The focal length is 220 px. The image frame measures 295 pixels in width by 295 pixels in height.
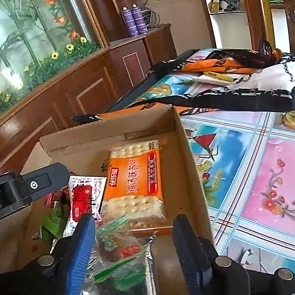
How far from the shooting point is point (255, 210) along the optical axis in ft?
0.571

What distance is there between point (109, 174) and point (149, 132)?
0.094 meters

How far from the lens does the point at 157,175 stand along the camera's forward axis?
20.3cm

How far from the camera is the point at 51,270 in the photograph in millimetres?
66

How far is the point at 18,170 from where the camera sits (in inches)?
34.23

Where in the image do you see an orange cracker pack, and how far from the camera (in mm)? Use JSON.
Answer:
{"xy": [136, 179], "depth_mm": 203}

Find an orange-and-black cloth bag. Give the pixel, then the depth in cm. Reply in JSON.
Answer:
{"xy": [230, 63], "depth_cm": 40.0}

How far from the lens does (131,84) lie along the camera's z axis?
1420 millimetres

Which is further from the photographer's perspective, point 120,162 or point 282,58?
point 282,58

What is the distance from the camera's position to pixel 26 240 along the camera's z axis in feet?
0.661

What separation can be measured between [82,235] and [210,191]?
14.8 centimetres

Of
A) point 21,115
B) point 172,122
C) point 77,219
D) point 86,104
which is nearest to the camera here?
point 77,219

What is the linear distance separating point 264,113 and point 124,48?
1190 mm

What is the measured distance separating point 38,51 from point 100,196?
108.4 cm

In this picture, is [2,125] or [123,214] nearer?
[123,214]

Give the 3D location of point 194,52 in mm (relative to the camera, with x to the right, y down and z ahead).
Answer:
(135, -273, 568)

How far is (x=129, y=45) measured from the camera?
1.277 m

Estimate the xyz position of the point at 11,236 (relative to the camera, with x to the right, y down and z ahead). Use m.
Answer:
(-0.151, 0.098, 0.191)

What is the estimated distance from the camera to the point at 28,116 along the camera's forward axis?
0.884 m
